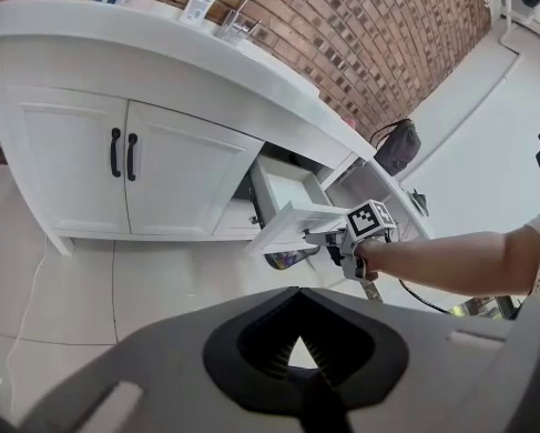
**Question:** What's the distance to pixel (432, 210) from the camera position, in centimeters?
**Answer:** 86.7

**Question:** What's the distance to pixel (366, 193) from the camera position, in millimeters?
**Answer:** 1230

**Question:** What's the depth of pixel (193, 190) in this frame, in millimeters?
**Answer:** 453

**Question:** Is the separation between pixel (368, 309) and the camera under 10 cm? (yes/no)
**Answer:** Yes

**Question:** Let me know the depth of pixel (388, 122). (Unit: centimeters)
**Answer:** 101.2

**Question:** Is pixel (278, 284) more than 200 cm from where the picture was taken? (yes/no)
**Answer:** No

